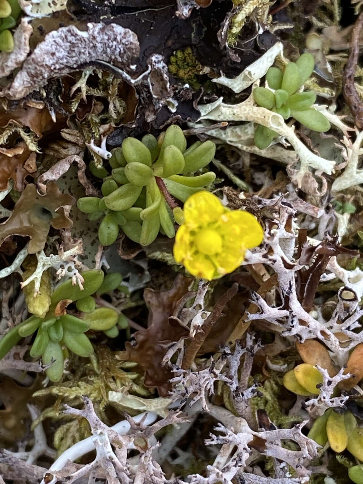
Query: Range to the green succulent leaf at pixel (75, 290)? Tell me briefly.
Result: The green succulent leaf at pixel (75, 290) sits 0.078 m from the camera.
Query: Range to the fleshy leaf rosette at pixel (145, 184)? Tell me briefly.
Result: The fleshy leaf rosette at pixel (145, 184) sits 0.077 m from the camera.
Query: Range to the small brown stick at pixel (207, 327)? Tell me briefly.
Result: The small brown stick at pixel (207, 327) sits 0.078 m from the camera.
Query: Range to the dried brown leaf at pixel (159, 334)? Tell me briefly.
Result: The dried brown leaf at pixel (159, 334) sits 0.082 m from the camera.
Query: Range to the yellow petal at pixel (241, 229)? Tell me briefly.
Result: The yellow petal at pixel (241, 229) sits 0.063 m from the camera.
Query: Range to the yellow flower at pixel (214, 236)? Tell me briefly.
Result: The yellow flower at pixel (214, 236) sits 0.063 m from the camera.
